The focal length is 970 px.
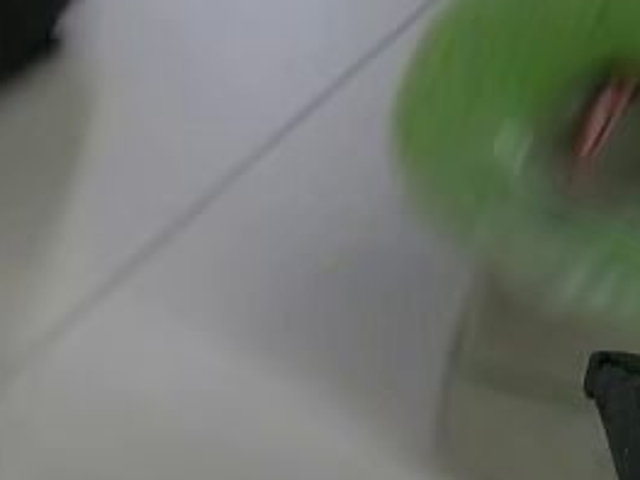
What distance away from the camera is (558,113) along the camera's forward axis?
0.167 meters

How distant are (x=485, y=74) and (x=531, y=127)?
0.012m

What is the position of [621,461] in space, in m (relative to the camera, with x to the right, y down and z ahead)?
(0.030, 0.023, 0.101)

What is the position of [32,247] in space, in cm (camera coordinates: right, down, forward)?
(-11.1, 0.3, 36.4)

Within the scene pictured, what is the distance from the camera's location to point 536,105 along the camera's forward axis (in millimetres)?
166

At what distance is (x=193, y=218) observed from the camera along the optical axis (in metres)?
0.366

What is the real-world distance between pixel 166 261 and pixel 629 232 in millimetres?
221

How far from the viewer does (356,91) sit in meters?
0.403

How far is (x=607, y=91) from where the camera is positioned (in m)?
0.167

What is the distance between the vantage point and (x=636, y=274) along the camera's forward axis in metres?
0.156

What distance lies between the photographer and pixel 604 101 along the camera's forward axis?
0.167m

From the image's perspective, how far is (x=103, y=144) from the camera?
0.399m

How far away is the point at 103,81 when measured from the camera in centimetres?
42.8

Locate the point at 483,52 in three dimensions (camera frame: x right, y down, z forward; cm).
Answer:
(2.7, -3.1, 17.0)
